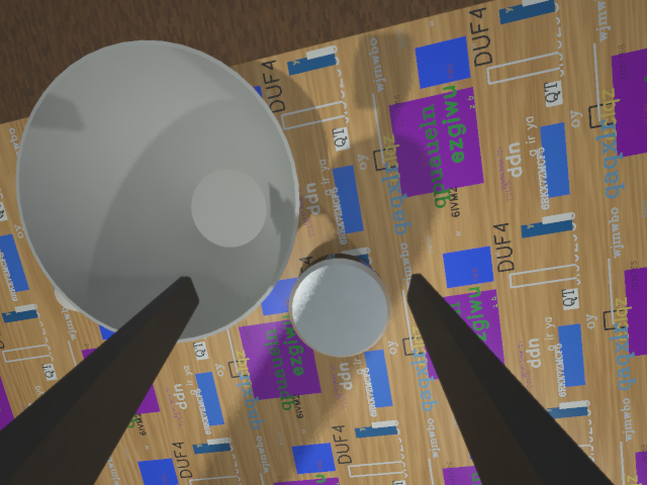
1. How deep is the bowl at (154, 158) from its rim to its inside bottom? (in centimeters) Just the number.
8.8
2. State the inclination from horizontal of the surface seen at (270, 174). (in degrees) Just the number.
60
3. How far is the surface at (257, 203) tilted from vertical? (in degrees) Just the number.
90
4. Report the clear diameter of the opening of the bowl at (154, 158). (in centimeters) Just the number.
16.2
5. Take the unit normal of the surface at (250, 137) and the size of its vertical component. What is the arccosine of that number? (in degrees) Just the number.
62
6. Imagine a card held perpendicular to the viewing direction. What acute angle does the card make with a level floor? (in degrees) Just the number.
7
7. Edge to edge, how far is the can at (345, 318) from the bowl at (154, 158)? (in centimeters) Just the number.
3.1
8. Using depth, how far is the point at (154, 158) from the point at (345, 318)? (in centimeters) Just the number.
19.9
